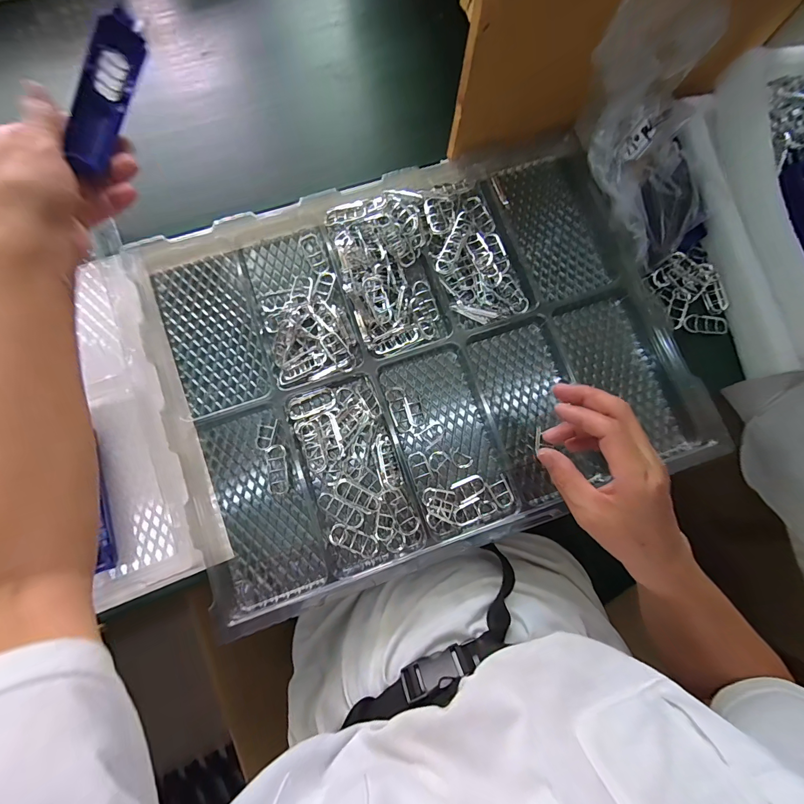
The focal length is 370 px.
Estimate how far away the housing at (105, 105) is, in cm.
34.7
